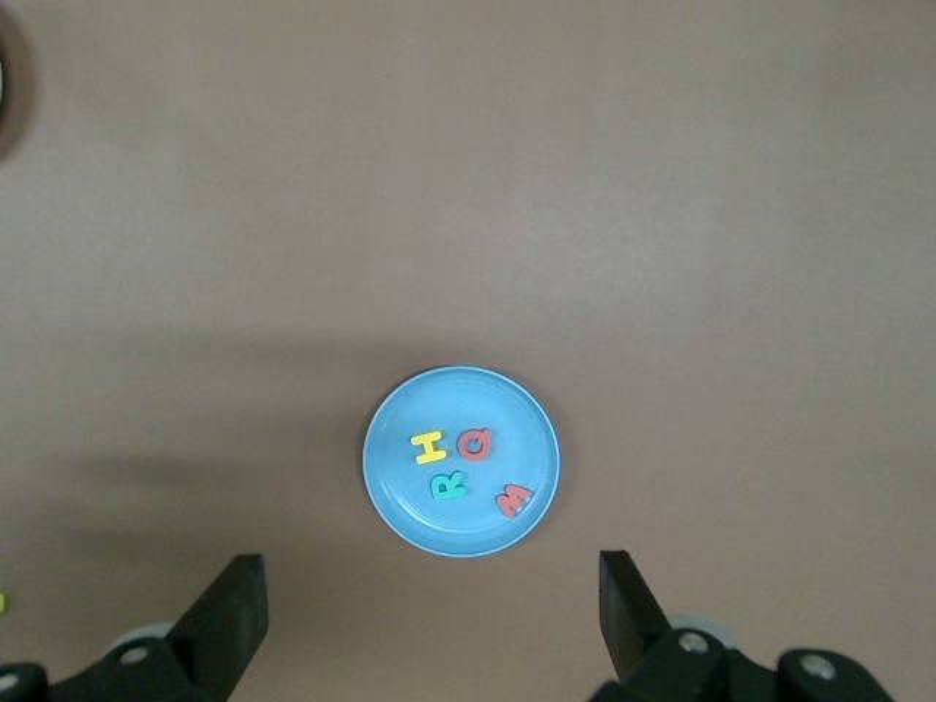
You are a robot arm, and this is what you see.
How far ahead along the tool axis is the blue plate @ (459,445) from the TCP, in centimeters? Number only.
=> 41.0
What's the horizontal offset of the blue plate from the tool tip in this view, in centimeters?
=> 0.3 right
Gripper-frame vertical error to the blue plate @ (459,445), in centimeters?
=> 8.2 down
